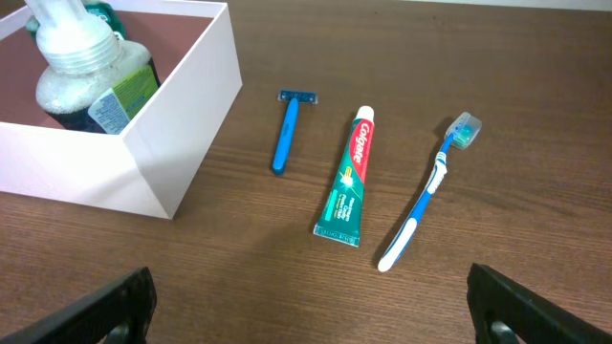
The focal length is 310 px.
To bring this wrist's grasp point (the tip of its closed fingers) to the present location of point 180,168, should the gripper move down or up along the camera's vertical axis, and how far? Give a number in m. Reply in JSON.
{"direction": "up", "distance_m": 0.037}

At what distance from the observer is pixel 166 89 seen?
21.6cm

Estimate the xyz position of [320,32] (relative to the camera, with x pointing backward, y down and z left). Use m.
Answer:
(-0.453, -0.204, -0.026)

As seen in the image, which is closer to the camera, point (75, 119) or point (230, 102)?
point (75, 119)

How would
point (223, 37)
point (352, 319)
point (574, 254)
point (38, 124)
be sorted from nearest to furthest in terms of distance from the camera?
point (352, 319) → point (574, 254) → point (223, 37) → point (38, 124)

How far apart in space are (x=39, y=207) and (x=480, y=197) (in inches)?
14.61

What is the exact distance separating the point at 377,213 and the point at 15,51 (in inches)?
14.31

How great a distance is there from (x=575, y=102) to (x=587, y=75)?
67 mm

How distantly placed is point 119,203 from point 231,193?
87 millimetres

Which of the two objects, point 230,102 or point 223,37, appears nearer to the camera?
point 223,37

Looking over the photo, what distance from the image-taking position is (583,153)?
0.29m

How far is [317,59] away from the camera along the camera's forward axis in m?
0.40

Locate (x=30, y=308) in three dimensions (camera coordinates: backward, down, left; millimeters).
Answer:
(-206, 92, 183)

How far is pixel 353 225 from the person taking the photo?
23.5 centimetres

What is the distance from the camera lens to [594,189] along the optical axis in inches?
10.35

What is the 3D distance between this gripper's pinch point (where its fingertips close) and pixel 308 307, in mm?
123

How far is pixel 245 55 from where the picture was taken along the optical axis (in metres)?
0.41

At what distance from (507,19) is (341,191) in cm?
43.8

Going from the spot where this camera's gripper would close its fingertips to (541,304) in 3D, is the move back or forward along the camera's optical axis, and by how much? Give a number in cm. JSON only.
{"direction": "back", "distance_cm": 2.6}

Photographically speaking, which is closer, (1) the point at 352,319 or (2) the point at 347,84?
(1) the point at 352,319

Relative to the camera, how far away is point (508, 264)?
0.22 m

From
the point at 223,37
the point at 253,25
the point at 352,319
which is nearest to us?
the point at 352,319

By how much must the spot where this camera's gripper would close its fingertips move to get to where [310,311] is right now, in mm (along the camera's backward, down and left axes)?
(-109, 57, -5)

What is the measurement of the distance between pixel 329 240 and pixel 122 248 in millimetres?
157

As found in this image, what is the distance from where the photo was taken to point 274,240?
237 mm

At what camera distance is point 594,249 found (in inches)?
8.98

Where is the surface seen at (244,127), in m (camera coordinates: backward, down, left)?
(-0.320, -0.045, 0.061)
